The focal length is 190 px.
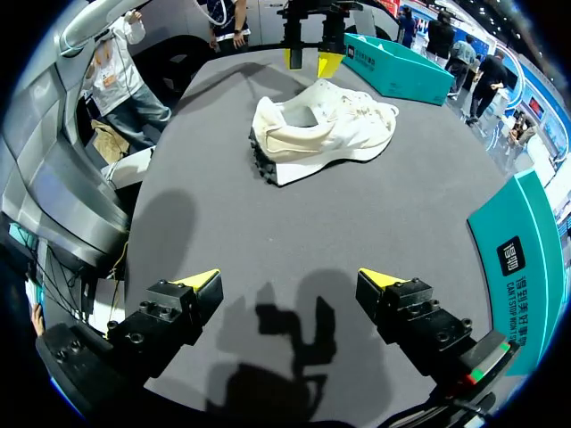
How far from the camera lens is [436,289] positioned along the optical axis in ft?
0.620

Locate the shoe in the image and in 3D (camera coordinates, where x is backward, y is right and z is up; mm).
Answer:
(322, 129), at (-234, 44, 100)

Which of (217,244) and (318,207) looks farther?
(318,207)

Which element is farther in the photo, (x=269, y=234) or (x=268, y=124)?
(x=269, y=234)

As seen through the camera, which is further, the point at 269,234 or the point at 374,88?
the point at 374,88

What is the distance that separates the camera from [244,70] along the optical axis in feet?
1.829

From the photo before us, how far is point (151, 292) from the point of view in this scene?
0.064 metres

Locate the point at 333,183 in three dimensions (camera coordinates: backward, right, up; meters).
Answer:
(-0.284, 0.067, 0.034)

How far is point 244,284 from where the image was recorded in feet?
0.696

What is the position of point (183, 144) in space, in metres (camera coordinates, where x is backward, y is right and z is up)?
(-0.352, -0.232, 0.135)

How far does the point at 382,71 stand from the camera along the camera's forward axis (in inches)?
15.62

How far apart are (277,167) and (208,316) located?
0.227 meters

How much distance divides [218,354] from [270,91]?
1.861ft

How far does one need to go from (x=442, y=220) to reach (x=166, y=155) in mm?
549

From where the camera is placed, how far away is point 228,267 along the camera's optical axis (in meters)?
0.224

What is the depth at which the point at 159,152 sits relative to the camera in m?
0.344

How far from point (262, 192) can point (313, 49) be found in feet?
3.055

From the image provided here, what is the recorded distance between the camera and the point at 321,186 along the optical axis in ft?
0.922
